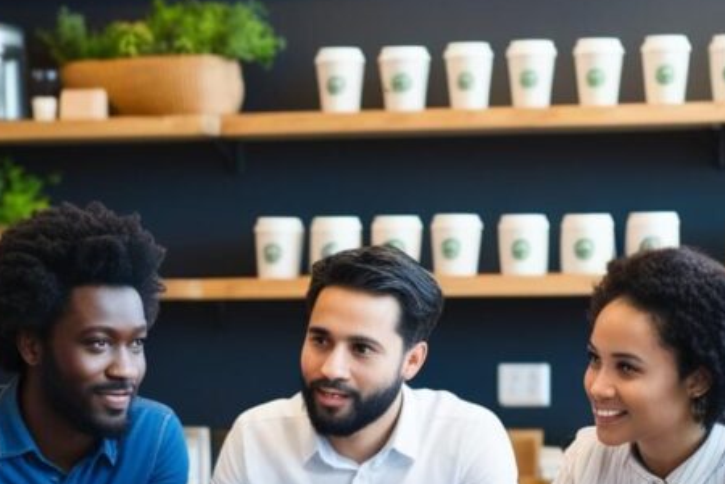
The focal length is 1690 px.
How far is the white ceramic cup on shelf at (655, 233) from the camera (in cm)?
362.5
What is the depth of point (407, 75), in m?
3.752
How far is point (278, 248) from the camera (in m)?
3.844
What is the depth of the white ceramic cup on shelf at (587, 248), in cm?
370.7
